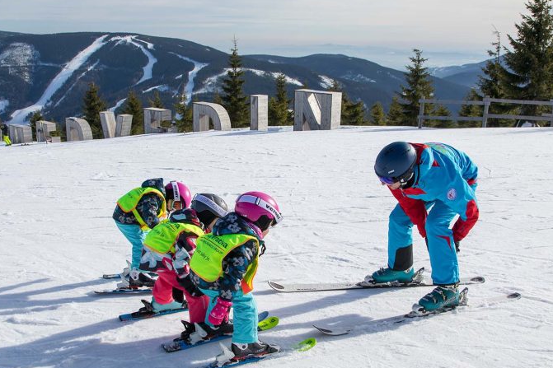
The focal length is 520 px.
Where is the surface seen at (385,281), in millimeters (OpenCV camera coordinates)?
(1101, 987, 5241)

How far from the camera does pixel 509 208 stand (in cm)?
822

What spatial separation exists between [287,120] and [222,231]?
46253 millimetres

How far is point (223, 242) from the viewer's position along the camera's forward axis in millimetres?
3478

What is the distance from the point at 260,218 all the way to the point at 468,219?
6.20 ft

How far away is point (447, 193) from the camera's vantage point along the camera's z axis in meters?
4.25

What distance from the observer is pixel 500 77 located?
31.7m

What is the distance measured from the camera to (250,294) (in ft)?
11.9

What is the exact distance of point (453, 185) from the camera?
4259 mm

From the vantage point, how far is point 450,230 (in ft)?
14.6

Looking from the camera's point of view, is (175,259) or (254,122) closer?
(175,259)

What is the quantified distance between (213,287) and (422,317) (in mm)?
1979

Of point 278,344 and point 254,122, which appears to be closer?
point 278,344

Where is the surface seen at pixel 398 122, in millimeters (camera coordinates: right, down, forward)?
(9980, -5055, 42794)

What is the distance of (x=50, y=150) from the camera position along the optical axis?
1809cm

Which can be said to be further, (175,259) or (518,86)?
(518,86)

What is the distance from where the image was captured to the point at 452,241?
4.48 m

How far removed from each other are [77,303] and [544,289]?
4.54 metres

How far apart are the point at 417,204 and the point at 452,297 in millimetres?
871

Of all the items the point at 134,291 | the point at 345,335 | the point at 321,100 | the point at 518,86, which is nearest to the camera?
the point at 345,335

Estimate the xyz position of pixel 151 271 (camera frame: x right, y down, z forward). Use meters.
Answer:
(-1.08, 0.75, 4.39)

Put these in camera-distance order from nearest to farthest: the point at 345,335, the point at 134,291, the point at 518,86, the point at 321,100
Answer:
the point at 345,335
the point at 134,291
the point at 321,100
the point at 518,86

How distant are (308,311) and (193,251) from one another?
1.30 metres
